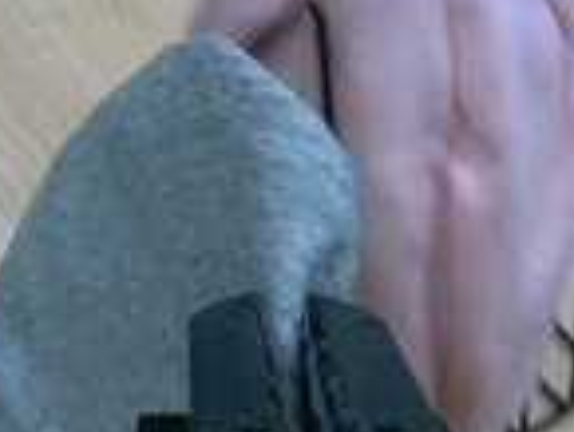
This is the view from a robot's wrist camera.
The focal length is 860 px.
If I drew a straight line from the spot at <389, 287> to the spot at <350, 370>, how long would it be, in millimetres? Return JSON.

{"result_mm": 167}

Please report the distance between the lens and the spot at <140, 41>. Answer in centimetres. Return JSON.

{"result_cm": 50.4}

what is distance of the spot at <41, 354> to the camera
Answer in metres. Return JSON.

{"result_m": 0.137}

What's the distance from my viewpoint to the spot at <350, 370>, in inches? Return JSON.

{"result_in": 3.5}

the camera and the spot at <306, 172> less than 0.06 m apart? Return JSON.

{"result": false}

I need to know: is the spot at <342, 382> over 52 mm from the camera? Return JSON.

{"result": true}

